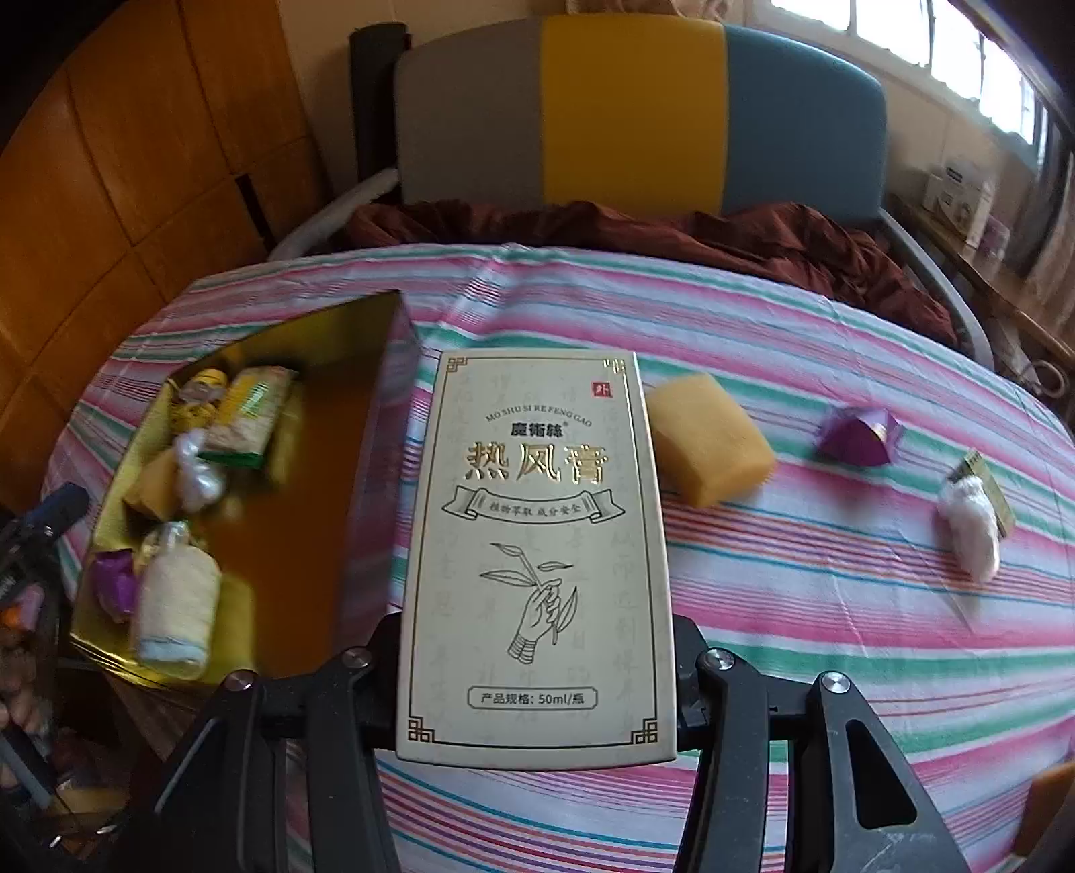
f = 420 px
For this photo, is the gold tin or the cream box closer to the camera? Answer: the cream box
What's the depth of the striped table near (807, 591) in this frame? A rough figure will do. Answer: 18 centimeters
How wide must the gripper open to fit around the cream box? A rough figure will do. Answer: 5 centimeters
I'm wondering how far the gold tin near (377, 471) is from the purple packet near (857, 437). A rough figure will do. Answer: 28 centimeters
